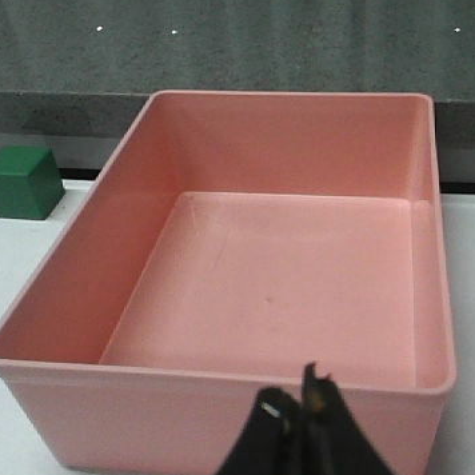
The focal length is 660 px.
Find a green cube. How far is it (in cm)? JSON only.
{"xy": [22, 183], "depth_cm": 58.4}
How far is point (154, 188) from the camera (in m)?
0.561
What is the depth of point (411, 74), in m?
0.601
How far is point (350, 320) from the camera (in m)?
0.485
